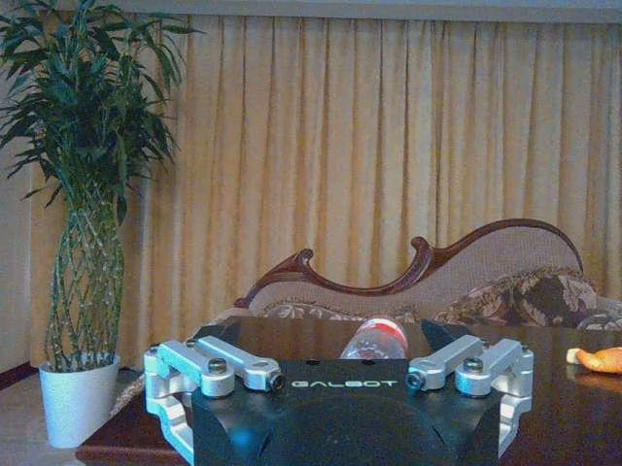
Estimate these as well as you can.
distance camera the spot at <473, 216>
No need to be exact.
8 feet
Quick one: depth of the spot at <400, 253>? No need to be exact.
8 feet
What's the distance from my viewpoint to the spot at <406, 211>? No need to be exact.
8 feet
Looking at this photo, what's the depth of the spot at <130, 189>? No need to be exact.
8 feet
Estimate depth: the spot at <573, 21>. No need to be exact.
8 feet
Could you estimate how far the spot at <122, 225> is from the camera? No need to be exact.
8 feet
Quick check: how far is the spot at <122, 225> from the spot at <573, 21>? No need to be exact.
10 feet
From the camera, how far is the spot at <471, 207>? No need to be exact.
8 feet
